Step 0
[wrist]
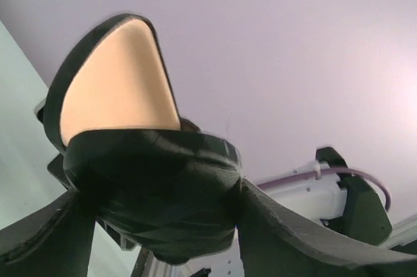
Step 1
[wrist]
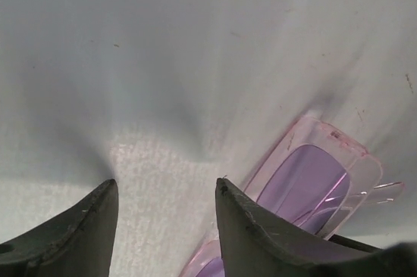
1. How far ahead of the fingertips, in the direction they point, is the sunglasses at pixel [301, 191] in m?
About 0.02 m
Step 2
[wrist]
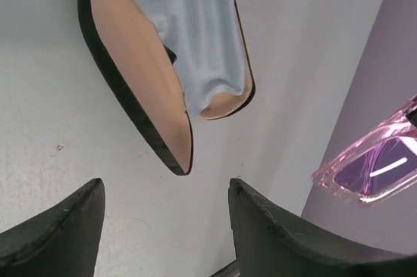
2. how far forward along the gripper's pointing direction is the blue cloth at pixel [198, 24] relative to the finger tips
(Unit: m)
About 0.15 m
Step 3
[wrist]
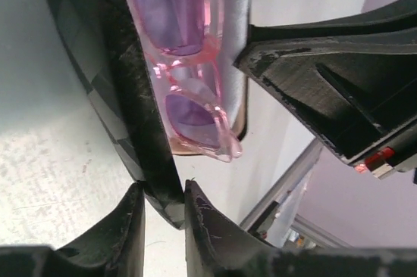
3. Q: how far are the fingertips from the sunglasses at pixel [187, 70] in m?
About 0.05 m
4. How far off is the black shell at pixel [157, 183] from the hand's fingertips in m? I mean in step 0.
About 0.04 m
